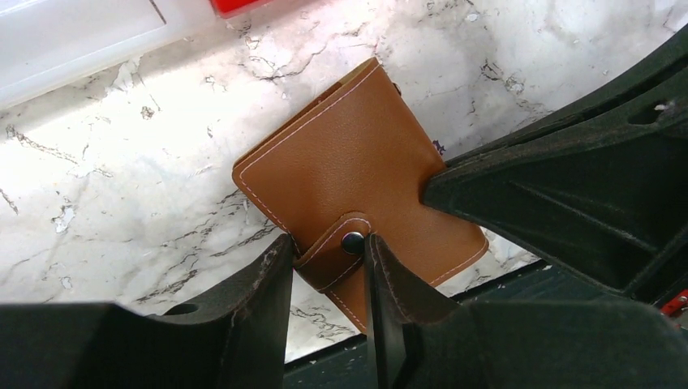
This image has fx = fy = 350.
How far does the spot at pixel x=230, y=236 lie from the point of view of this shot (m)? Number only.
0.170
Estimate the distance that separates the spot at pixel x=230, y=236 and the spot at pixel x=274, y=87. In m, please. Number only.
0.073
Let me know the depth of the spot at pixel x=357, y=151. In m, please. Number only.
0.139
